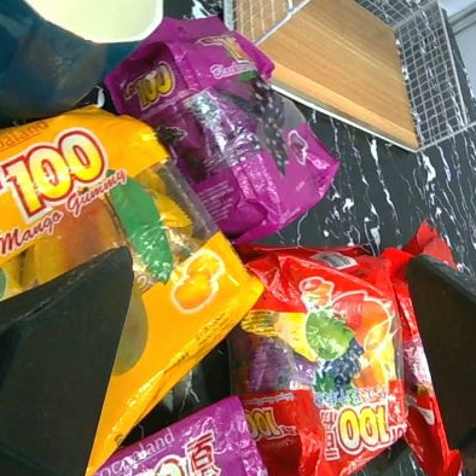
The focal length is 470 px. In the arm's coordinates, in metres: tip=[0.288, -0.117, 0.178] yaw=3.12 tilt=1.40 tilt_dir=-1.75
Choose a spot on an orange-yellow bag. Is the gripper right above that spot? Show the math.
Orange-yellow bag: at (1, 215)
Going straight down, the gripper lands at: (72, 333)
Error right in the image ≈ -0.058 m
Error up in the image ≈ 0.037 m
Image right, in the arm's axes = (cos(yaw), sin(yaw)) = (cos(3.12), sin(3.12)) = (-1.000, 0.022)
Image up, in the arm's axes = (-sin(yaw), cos(yaw)) = (-0.022, -1.000)
Move = error right × image right + error up × image up = -0.058 × (-1.000, 0.022) + 0.037 × (-0.022, -1.000) = (0.057, -0.038) m
Target = tip + move = (0.288, -0.117) + (0.057, -0.038) = (0.345, -0.155) m
Distance to move = √(0.057² + (-0.038)²) = 0.069 m
Lined up (within 0.02 m)? 0.069 ≥ 0.02, so no
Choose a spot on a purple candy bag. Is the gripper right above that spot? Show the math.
Purple candy bag: at (208, 447)
Going straight down, the gripper lands at: (72, 333)
Error right in the image ≈ 0.067 m
Error up in the image ≈ -0.056 m
Image right, in the arm's axes = (cos(yaw), sin(yaw)) = (cos(3.12), sin(3.12)) = (-1.000, 0.022)
Image up, in the arm's axes = (-sin(yaw), cos(yaw)) = (-0.022, -1.000)
Move = error right × image right + error up × image up = 0.067 × (-1.000, 0.022) + (-0.056) × (-0.022, -1.000) = (-0.066, 0.057) m
Target = tip + move = (0.288, -0.117) + (-0.066, 0.057) = (0.222, -0.060) m
Distance to move = √((-0.066)² + 0.057²) = 0.087 m
Lined up (within 0.02 m)? 0.087 ≥ 0.02, so no
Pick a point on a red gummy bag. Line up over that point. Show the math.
Red gummy bag: at (315, 348)
Going straight down, the gripper lands at: (72, 333)
Error right in the image ≈ 0.143 m
Error up in the image ≈ 0.003 m
Image right, in the arm's axes = (cos(yaw), sin(yaw)) = (cos(3.12), sin(3.12)) = (-1.000, 0.022)
Image up, in the arm's axes = (-sin(yaw), cos(yaw)) = (-0.022, -1.000)
Move = error right × image right + error up × image up = 0.143 × (-1.000, 0.022) + 0.003 × (-0.022, -1.000) = (-0.143, 0.000) m
Target = tip + move = (0.288, -0.117) + (-0.143, 0.000) = (0.145, -0.117) m
Distance to move = √((-0.143)² + 0.000²) = 0.143 m
Lined up before moving (within 0.02 m)? 0.143 ≥ 0.02, so no
